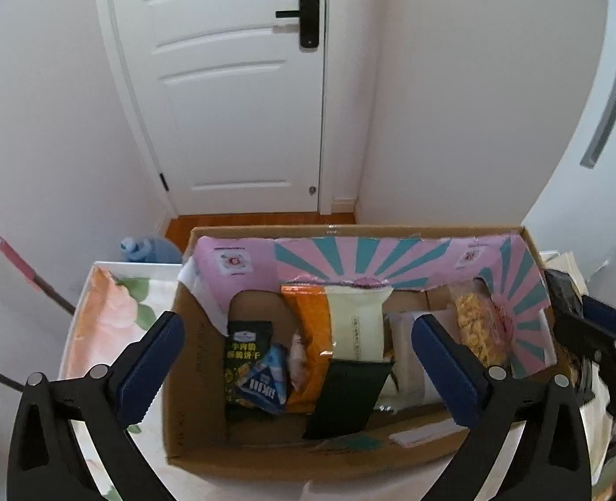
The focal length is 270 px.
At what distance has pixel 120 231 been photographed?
2.955 feet

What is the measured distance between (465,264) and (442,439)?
17.5 centimetres

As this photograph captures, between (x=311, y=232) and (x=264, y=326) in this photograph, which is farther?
(x=264, y=326)

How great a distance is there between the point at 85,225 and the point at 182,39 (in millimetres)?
723

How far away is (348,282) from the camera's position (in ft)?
0.841

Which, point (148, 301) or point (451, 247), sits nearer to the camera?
point (451, 247)

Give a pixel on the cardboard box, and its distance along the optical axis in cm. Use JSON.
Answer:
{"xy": [195, 407], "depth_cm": 15.2}

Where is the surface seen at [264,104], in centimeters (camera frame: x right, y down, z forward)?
(-15.8, -53.9, 88.4)

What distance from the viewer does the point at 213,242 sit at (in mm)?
204

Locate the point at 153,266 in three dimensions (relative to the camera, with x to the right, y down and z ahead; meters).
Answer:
(-0.170, 0.020, 0.263)

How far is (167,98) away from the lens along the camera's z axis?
81.1 cm

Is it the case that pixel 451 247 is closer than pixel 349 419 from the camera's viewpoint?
No

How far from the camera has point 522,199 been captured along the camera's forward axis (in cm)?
26.5

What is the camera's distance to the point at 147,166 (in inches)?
40.98

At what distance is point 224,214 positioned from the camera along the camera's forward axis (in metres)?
1.352

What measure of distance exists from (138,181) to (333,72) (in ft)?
3.048

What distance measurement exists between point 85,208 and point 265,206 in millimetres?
850

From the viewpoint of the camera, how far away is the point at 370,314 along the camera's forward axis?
0.706ft
